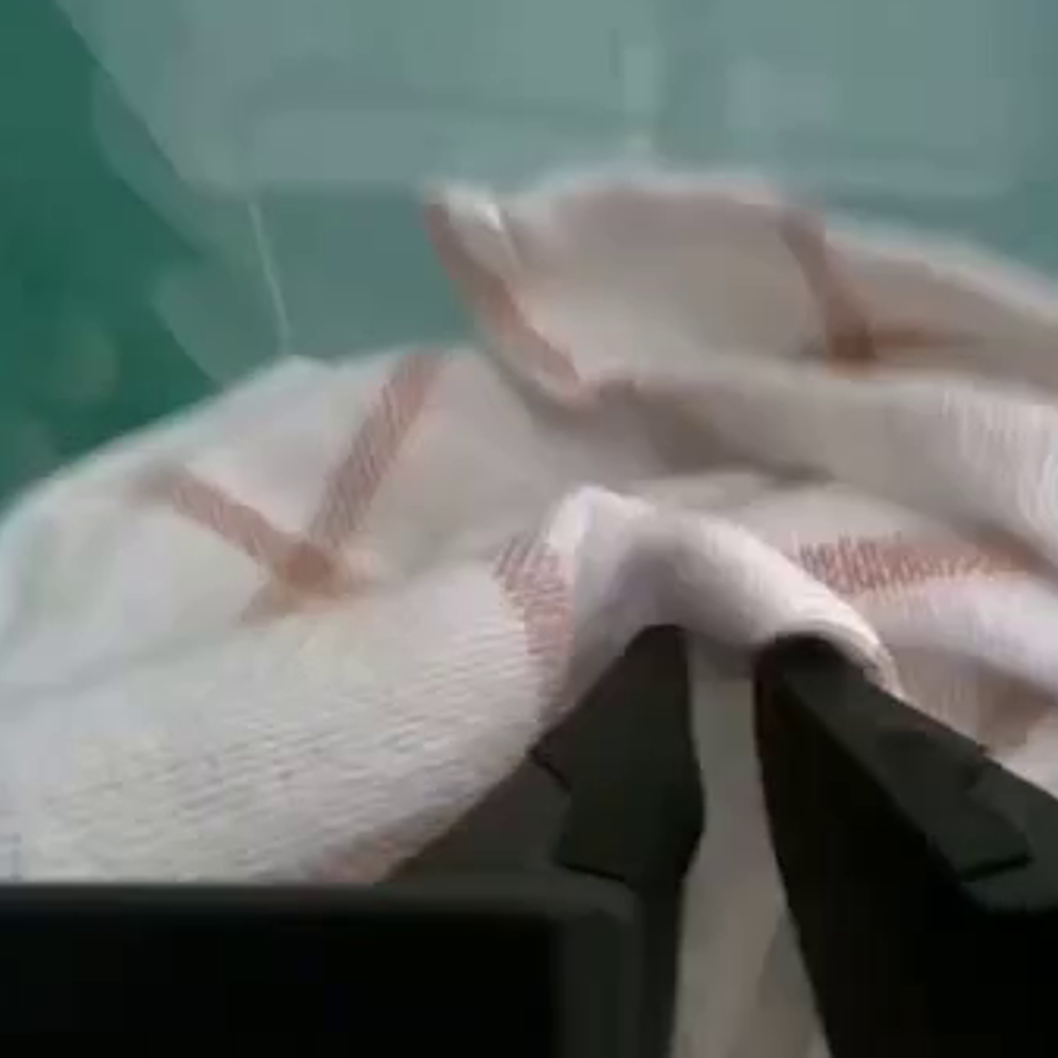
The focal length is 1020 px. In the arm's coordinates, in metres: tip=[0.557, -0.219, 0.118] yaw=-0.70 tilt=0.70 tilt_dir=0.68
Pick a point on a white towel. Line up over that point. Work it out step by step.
White towel: at (560, 557)
Spot straight below the gripper: (738, 669)
Gap right in the image ≈ -0.020 m
Gap up in the image ≈ 0.011 m
Image right, in the arm's axes = (cos(yaw), sin(yaw)) = (cos(-0.70), sin(-0.70)) = (0.765, -0.644)
Image up, in the arm's axes = (-sin(yaw), cos(yaw)) = (0.644, 0.765)
Move = gap right × image right + gap up × image up = -0.020 × (0.765, -0.644) + 0.011 × (0.644, 0.765) = (-0.008, 0.021) m
Target = tip + move = (0.557, -0.219) + (-0.008, 0.021) = (0.549, -0.198) m
Distance to move = √((-0.008)² + 0.021²) = 0.022 m
Lined up to begin with (within 0.02 m)? 0.022 ≥ 0.02, so no
